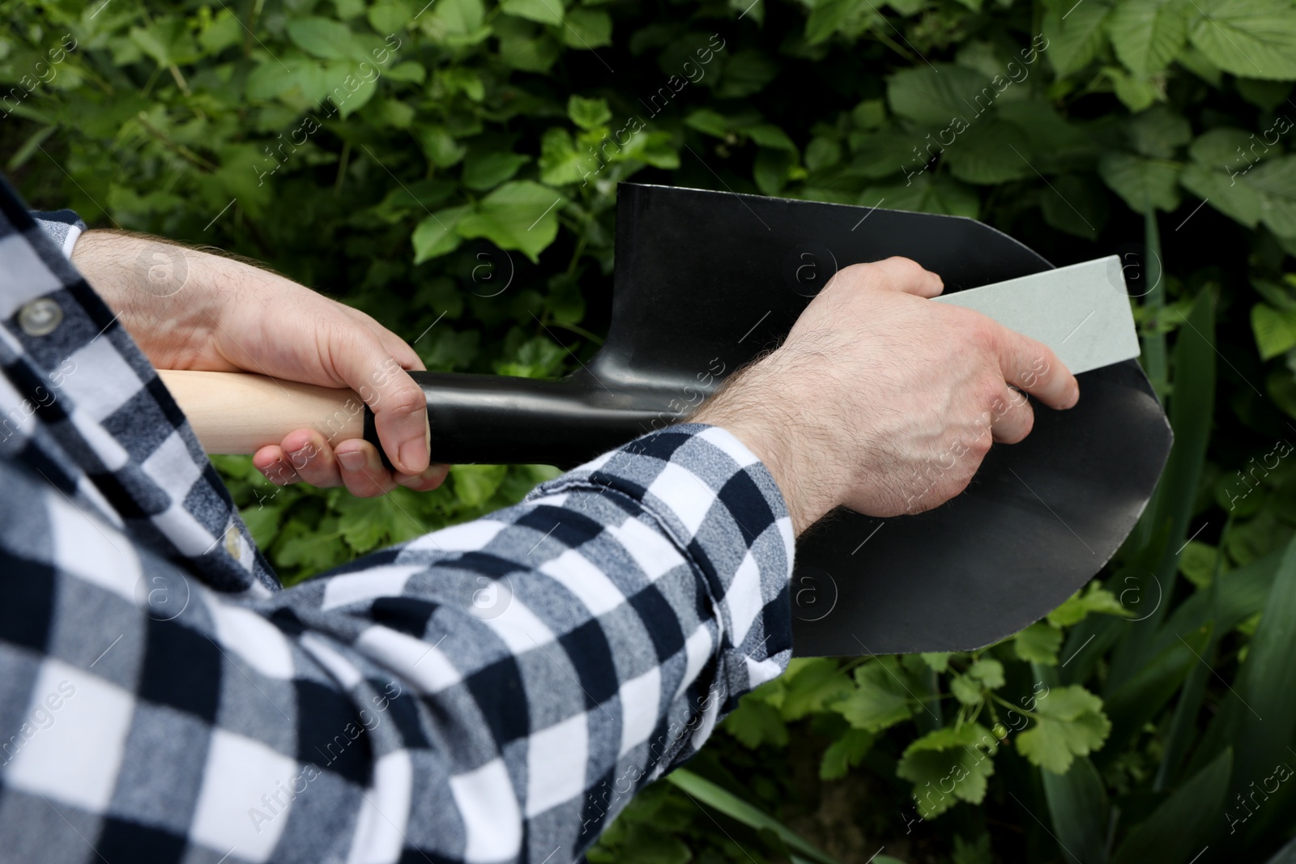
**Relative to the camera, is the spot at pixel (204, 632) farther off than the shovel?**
no

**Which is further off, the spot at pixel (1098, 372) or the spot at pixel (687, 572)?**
the spot at pixel (1098, 372)

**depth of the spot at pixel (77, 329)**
30.0 cm

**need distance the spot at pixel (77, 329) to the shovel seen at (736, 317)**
31.2 cm

